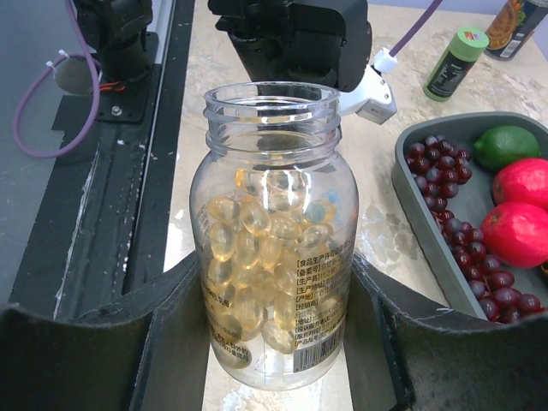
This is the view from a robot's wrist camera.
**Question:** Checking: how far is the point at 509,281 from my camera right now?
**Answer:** About 37.0 centimeters from the camera.

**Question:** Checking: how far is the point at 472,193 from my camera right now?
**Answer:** About 48.2 centimeters from the camera.

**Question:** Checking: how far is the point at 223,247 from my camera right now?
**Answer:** About 9.3 centimeters from the camera.

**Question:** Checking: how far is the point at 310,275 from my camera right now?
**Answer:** About 9.3 centimeters from the camera.

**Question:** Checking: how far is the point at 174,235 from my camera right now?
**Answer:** About 40.9 centimeters from the camera.

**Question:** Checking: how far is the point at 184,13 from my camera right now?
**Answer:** About 61.8 centimeters from the camera.

